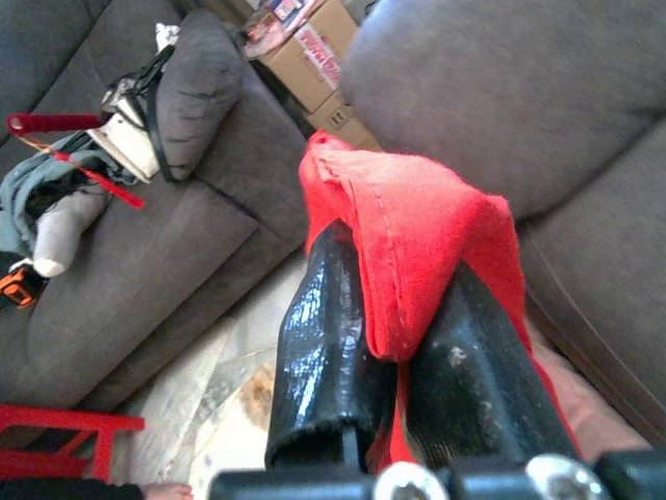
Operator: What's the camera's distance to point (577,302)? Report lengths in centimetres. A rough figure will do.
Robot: 34cm
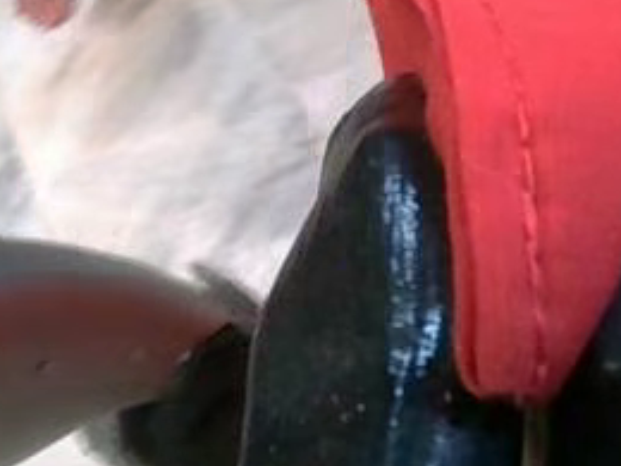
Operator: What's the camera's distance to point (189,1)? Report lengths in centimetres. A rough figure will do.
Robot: 103cm
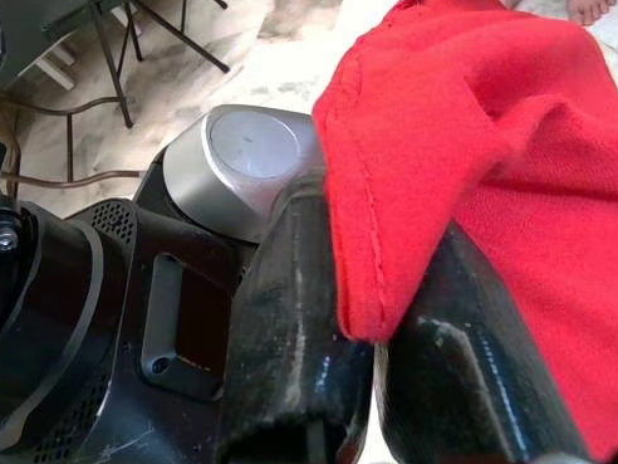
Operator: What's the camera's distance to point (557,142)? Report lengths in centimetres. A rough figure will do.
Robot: 11cm
